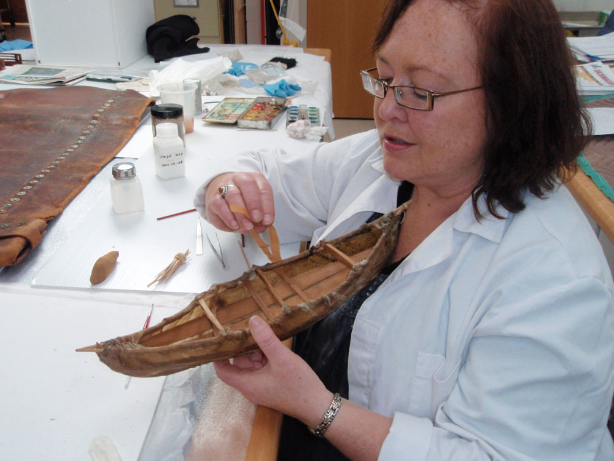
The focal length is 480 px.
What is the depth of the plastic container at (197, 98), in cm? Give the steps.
Edge pixels: (188, 78), (201, 114)
True span across the line of sight ≈ 20.1 cm
Apparent span = √((201 − 188)² + (114 − 78)²) = 38 px
Distance from the camera = focal length × true span ÷ apparent span = 480 × 20.1 ÷ 38 = 253.9 cm
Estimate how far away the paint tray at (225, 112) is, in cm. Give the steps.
Edge pixels: (202, 119), (254, 99)
True span across the line of sight ≈ 29.2 cm
Apparent span = √((254 − 202)² + (119 − 99)²) = 56 px
Distance from the camera = focal length × true span ÷ apparent span = 480 × 29.2 ÷ 56 = 250.3 cm
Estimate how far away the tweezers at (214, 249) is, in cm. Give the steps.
Edge pixels: (206, 233), (225, 268)
True span across the line of sight ≈ 11.8 cm
Apparent span = √((225 − 206)² + (268 − 233)²) = 40 px
Distance from the camera = focal length × true span ÷ apparent span = 480 × 11.8 ÷ 40 = 141.6 cm
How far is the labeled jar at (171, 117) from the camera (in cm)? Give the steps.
Edge pixels: (152, 106), (183, 143)
True span across the line of sight ≈ 20.2 cm
Apparent span = √((183 − 152)² + (143 − 106)²) = 48 px
Distance from the camera = focal length × true span ÷ apparent span = 480 × 20.2 ÷ 48 = 202.0 cm
